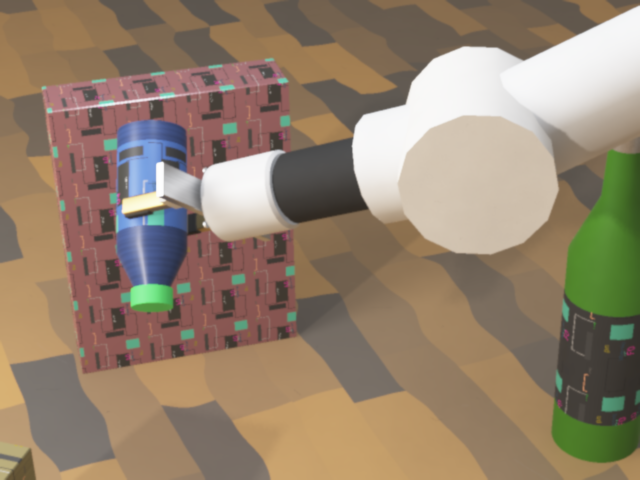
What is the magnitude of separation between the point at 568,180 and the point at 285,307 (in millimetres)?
462

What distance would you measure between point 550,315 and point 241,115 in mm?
388

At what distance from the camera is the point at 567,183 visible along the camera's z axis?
1560mm

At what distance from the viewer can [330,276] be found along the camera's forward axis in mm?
1390

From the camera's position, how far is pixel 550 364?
1248 mm

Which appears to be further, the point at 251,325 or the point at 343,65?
the point at 343,65

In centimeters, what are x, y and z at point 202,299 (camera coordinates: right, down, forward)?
(-11.1, 5.6, 124.2)

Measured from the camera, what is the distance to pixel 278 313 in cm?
127.3

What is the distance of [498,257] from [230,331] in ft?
1.062

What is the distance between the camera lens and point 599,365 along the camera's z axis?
1.074m

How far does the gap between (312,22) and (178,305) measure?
35.07 inches

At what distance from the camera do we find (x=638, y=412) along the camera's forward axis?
1.112 metres

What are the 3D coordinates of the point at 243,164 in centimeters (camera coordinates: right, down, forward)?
(-5.2, -5.2, 90.0)

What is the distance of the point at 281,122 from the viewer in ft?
3.848

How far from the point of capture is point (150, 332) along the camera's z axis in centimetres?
124.4

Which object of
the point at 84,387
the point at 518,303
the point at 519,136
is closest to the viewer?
the point at 519,136

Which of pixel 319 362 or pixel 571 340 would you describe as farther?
pixel 319 362

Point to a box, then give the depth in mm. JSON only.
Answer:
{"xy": [214, 270], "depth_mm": 1230}
